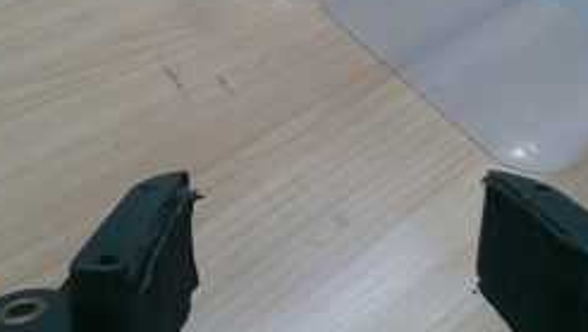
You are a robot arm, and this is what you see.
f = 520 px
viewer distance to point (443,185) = 237 mm
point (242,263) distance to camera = 213 mm
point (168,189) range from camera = 92 mm
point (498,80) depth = 230 mm
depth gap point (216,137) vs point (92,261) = 181 mm
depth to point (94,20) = 301 mm
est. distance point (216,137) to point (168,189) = 161 mm
